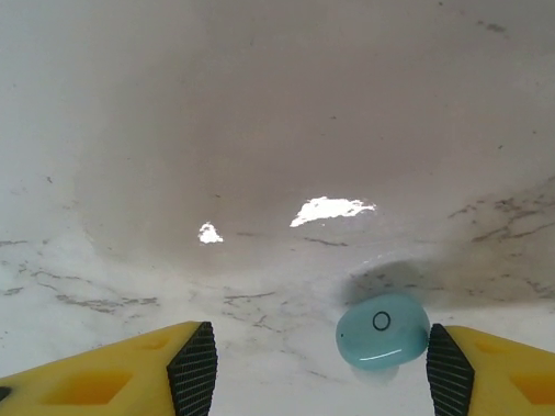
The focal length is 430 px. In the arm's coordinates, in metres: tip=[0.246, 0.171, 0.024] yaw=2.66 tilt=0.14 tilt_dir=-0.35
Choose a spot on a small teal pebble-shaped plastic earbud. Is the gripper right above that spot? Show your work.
Small teal pebble-shaped plastic earbud: at (383, 329)
Where the gripper would land: (329, 323)
Gap right in the picture ≈ 0.012 m
Gap up in the picture ≈ 0.003 m
Picture right, in the arm's axes = (cos(yaw), sin(yaw)) = (cos(2.66), sin(2.66)) = (-0.886, 0.463)
Picture up, in the arm's axes = (-sin(yaw), cos(yaw)) = (-0.463, -0.886)
Move = gap right × picture right + gap up × picture up = 0.012 × (-0.886, 0.463) + 0.003 × (-0.463, -0.886) = (-0.012, 0.003) m
New position = tip + move = (0.246, 0.171) + (-0.012, 0.003) = (0.234, 0.174) m
Length of the move = √((-0.012)² + 0.003²) = 0.012 m
Lined up (within 0.02 m)? 0.012 < 0.02, so yes
